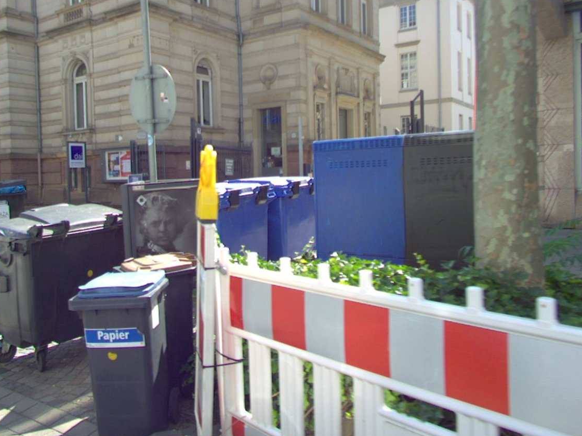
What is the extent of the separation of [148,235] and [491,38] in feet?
9.25

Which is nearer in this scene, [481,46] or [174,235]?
[481,46]

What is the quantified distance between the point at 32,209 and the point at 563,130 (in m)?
9.02

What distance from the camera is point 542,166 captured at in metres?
2.62

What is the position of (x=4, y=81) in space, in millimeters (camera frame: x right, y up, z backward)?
(-11041, 5118, -18384)

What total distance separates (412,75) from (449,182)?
37.8m

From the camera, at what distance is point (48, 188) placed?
63.5 ft

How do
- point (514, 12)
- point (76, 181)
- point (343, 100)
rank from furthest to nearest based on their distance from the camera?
1. point (343, 100)
2. point (76, 181)
3. point (514, 12)

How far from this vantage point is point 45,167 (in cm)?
1920

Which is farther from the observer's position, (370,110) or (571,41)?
(370,110)

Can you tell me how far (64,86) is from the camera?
18444 mm

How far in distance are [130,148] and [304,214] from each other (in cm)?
1005

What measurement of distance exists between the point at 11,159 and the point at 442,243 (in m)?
17.9

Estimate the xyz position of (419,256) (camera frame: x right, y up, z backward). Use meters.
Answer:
(1.24, -0.36, -5.42)

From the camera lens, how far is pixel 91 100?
17740 millimetres

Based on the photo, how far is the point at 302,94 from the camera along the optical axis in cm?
2000

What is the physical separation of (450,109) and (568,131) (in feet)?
101

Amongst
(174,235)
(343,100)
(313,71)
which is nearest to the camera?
(174,235)

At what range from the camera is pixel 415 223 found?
541cm

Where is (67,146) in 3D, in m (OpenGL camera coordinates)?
(-8.48, 2.63, -18.62)

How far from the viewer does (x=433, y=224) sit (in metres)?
5.31

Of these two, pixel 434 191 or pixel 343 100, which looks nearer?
pixel 434 191

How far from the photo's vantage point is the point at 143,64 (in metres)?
4.31
